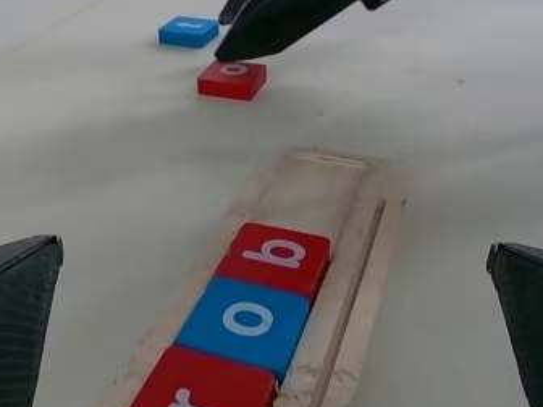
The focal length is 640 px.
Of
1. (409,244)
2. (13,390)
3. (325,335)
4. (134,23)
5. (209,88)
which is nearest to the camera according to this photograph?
(13,390)

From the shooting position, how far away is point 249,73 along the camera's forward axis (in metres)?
0.332

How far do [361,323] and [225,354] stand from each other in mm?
42

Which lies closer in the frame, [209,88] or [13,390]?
[13,390]

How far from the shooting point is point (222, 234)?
0.726 feet

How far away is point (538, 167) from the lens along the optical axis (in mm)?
282

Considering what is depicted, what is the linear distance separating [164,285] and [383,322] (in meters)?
0.073

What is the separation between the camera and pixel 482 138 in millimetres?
301

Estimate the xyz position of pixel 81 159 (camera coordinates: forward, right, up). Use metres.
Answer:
(0.280, -0.085, 0.020)

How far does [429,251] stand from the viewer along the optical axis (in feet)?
0.764

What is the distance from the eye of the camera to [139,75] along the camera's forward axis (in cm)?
36.8

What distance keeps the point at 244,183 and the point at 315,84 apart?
4.26 inches

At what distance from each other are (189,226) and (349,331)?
0.086m

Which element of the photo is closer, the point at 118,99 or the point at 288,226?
the point at 288,226

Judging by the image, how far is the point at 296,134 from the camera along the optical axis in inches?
11.78

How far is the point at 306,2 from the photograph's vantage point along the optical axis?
278 millimetres

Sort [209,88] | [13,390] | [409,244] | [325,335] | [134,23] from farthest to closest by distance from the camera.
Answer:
[134,23]
[209,88]
[409,244]
[325,335]
[13,390]

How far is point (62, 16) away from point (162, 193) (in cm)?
26.3

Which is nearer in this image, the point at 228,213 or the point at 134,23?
the point at 228,213

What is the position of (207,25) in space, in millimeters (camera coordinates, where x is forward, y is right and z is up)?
(405, -41, 113)

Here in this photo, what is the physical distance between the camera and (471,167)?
0.280 metres

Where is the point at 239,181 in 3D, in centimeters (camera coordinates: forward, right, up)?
(26.7, -1.4, 0.9)

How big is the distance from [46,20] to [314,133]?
0.852 feet
